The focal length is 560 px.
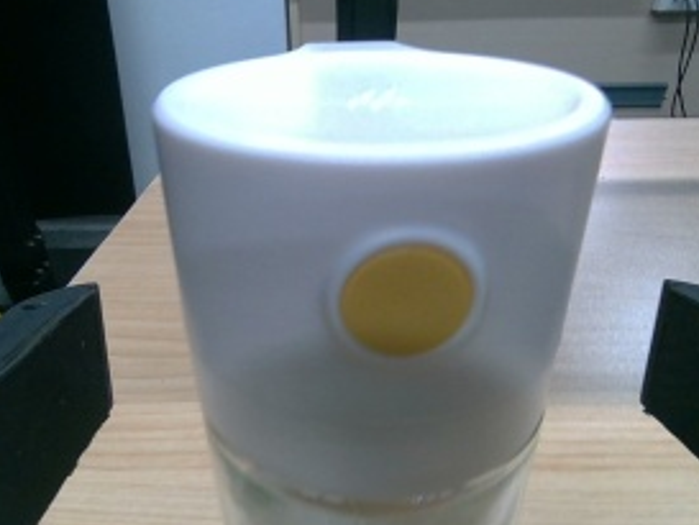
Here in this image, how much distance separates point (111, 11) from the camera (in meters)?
1.316

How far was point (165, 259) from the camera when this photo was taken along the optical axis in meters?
0.290

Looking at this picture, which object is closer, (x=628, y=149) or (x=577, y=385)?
(x=577, y=385)

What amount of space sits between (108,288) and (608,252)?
0.258 metres

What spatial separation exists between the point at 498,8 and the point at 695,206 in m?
1.165

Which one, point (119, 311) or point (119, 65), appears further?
point (119, 65)

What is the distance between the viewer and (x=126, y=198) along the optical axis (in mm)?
1479

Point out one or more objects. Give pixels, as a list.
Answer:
- bottle [385,306]

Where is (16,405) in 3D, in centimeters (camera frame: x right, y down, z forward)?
(-4.0, 1.7, 6.4)

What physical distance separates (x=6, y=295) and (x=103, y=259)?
47.43 inches

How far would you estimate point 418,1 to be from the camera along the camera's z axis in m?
1.349

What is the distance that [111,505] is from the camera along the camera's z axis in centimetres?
16.0

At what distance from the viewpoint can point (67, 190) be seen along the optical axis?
1.422 m

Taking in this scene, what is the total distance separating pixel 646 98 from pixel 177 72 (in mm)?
1192

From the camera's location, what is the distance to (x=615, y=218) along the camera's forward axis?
1.109 feet

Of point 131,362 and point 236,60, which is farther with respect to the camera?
point 236,60

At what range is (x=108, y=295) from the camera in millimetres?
259

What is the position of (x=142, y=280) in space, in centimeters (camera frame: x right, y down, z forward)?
(-10.4, 0.9, 27.2)
